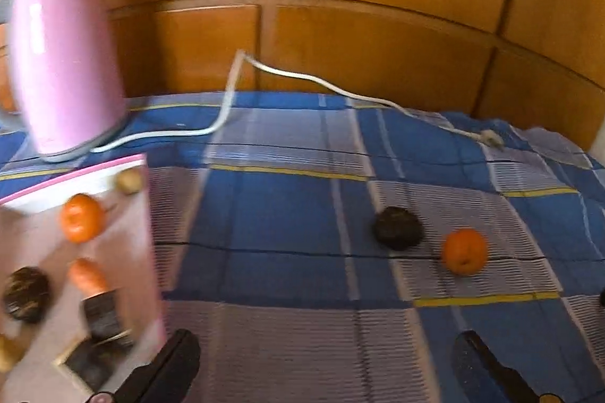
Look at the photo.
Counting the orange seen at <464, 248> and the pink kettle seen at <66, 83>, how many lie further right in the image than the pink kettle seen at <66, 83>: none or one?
one

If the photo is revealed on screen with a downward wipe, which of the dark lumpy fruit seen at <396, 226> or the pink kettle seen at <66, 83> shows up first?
the pink kettle

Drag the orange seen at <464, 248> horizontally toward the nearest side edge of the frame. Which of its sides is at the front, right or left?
right

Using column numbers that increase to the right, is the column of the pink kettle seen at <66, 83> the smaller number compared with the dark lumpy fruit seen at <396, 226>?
yes

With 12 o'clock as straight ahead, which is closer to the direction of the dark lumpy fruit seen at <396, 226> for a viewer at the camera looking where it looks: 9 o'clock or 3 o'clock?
3 o'clock

